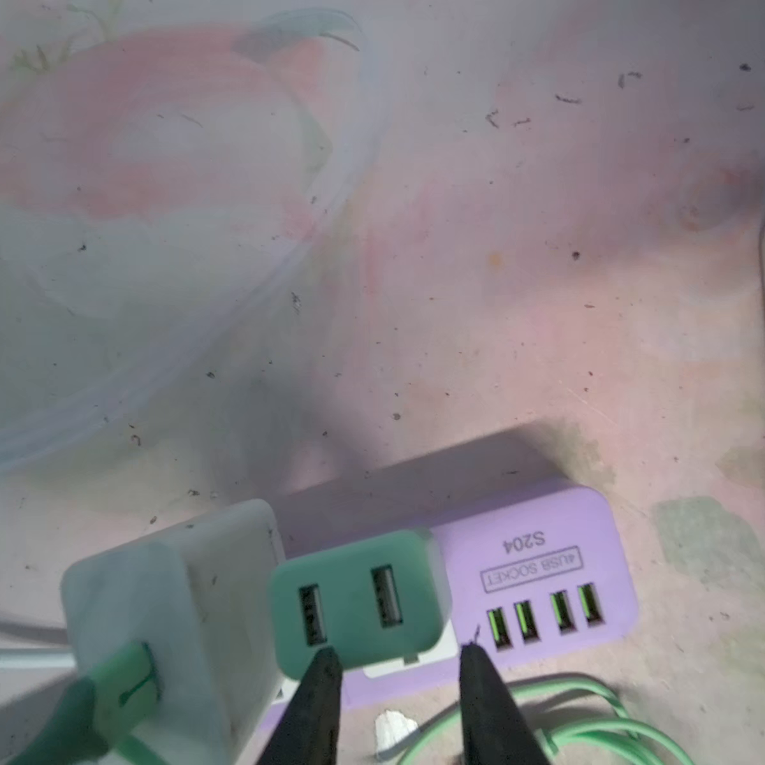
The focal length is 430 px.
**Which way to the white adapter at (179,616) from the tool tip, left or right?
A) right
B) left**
B) left

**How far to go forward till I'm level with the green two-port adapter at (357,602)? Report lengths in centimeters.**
1.2 cm

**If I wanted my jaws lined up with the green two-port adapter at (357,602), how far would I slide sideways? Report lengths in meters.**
left: 0.010 m

